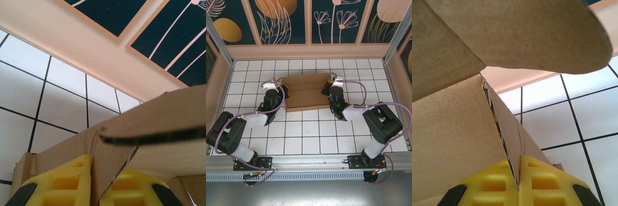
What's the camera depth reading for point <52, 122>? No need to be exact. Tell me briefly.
Measured from the camera, point <52, 122> is 280 millimetres away.

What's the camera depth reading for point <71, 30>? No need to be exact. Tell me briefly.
Measured from the camera, point <71, 30> is 403 millimetres away.

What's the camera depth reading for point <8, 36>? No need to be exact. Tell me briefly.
Measured from the camera, point <8, 36> is 348 millimetres away.

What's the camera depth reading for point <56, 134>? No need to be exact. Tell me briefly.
Measured from the camera, point <56, 134> is 271 millimetres away.

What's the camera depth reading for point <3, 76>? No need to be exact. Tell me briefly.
Measured from the camera, point <3, 76> is 275 millimetres away.

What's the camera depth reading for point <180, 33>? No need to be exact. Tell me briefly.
Measured from the camera, point <180, 33> is 445 millimetres away.

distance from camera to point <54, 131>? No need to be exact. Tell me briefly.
The z-distance from the camera to point <54, 131> is 271 millimetres.

